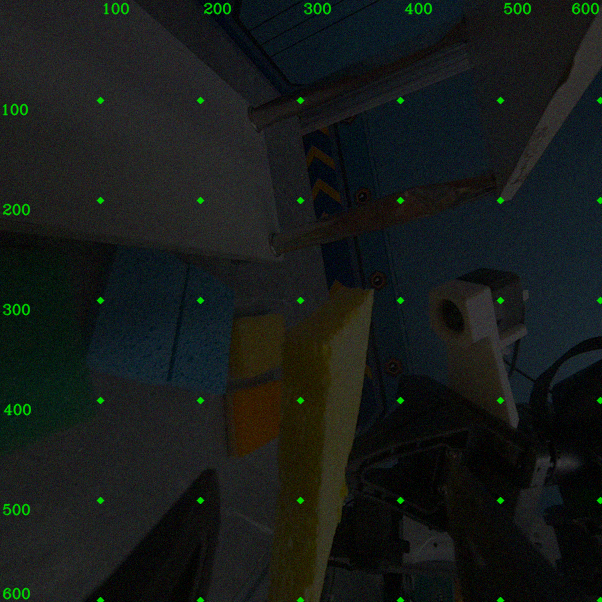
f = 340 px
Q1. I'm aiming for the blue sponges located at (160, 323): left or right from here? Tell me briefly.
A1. For the blue sponges located at (160, 323), it's left.

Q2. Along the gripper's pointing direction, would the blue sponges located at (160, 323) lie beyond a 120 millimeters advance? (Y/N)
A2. Y

